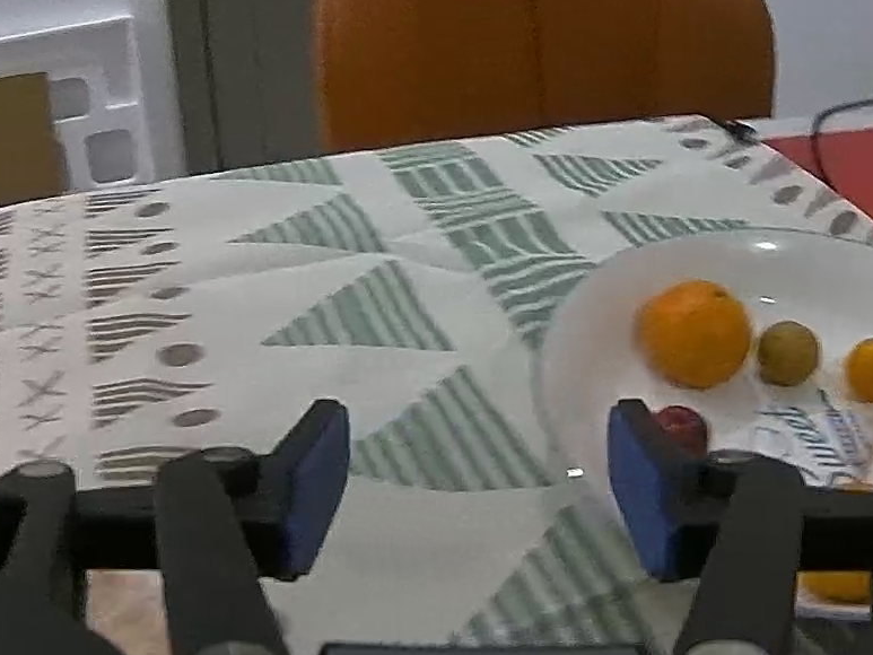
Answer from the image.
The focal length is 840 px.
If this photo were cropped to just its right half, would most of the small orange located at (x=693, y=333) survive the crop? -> yes
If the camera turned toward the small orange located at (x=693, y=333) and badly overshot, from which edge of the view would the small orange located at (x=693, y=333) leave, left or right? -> left
